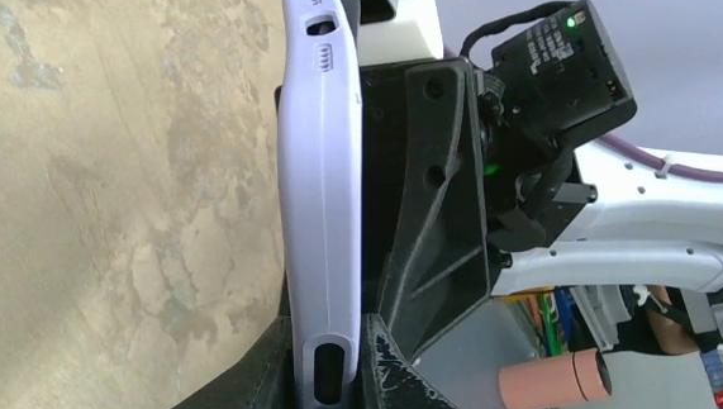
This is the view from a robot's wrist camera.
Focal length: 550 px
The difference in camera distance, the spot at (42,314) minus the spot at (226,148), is -16.9 cm.
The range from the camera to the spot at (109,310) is 30.8 cm.
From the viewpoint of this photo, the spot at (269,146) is 49.5 cm away.
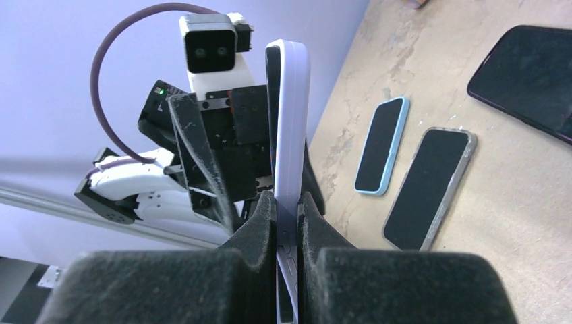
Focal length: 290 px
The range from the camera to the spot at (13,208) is 88.6 cm.
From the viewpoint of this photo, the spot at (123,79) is 70.5 cm away.
